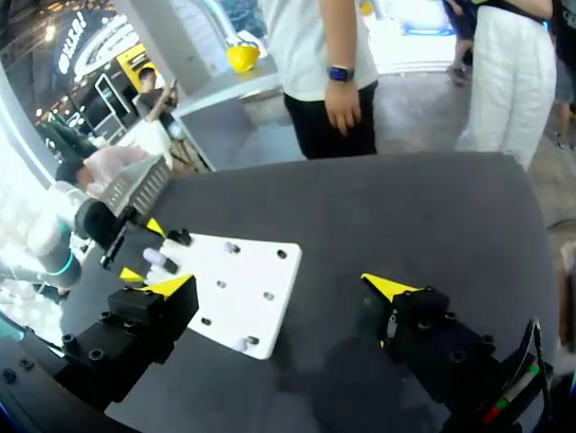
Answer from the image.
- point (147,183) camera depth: 533 mm.
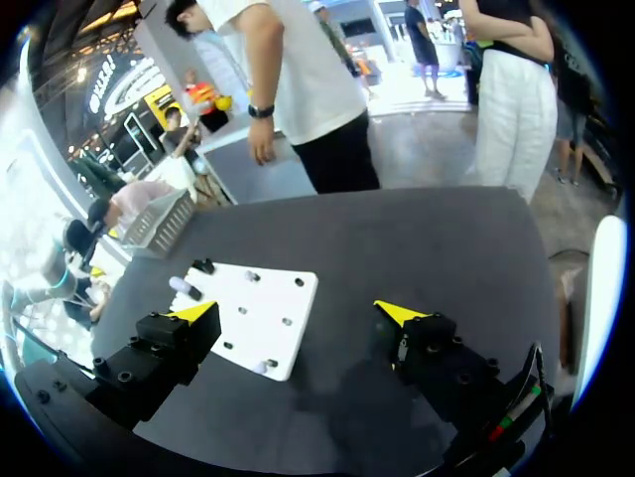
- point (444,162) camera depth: 1352 mm.
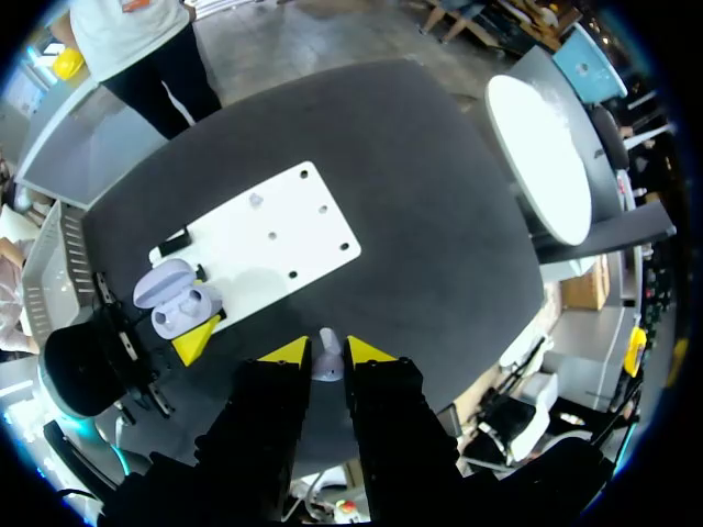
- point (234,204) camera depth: 311 mm.
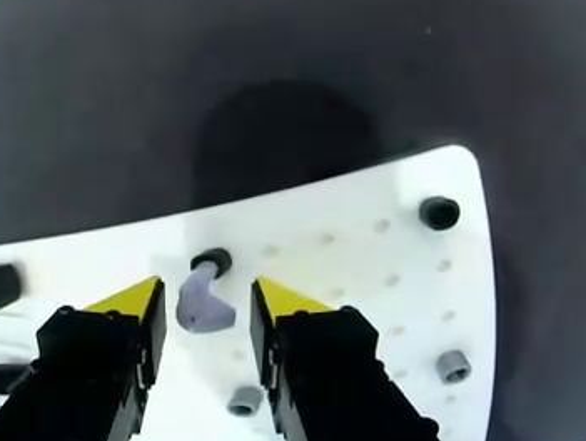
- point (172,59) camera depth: 130 mm.
